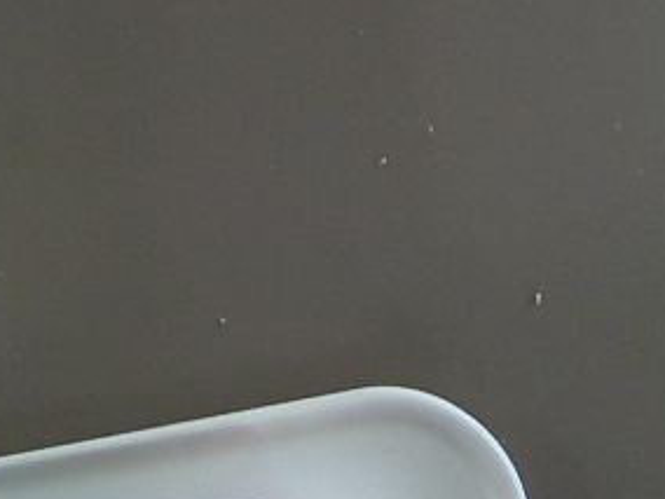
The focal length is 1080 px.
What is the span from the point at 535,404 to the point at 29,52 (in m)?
0.169

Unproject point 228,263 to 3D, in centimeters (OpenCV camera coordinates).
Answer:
(-2.9, 0.4, 29.8)

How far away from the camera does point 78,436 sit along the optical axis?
309 millimetres

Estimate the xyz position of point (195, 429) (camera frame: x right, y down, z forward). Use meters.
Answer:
(-0.038, 0.049, 0.299)

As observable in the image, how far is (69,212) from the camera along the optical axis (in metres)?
0.303

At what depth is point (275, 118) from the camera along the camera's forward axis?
293mm

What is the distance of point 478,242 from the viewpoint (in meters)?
0.289

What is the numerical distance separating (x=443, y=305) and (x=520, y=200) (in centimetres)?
3.4

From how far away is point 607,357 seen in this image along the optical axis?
287 mm

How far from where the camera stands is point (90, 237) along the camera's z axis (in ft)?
0.994

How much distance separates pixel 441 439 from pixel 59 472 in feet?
0.354

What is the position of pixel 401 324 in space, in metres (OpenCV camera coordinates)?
(0.018, 0.020, 0.293)

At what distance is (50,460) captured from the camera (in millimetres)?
308

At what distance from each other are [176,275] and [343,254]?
0.047 meters

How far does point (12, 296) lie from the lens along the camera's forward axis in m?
0.308

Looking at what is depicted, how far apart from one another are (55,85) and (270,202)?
0.071 meters

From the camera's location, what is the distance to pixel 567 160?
11.17 inches

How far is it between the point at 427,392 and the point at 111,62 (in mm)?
125
